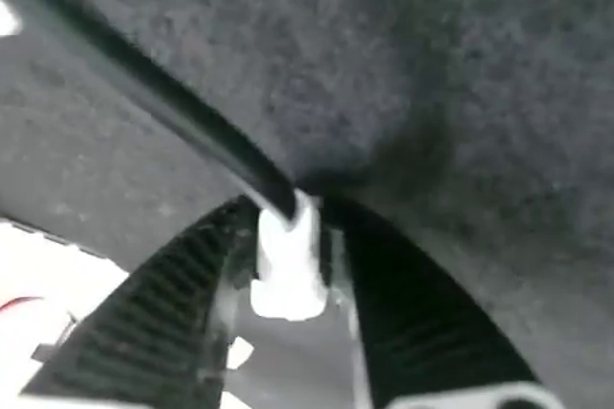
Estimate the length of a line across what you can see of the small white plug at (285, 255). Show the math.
True size: about 1.2 cm
Opposite edges: (258, 255), (320, 255)
Size in the image = 320 - 258 = 62 px
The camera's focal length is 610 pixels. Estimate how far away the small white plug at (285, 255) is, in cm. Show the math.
Depth = focal length * true size / size in the image = 610 * 1.2 / 62 = 11.8 cm
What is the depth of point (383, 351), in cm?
9.1
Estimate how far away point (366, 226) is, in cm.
12.3
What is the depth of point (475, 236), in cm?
11.7
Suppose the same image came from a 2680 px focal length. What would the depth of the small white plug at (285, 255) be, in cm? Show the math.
Depth = focal length * true size / size in the image = 2680 * 1.2 / 62 = 51.9 cm
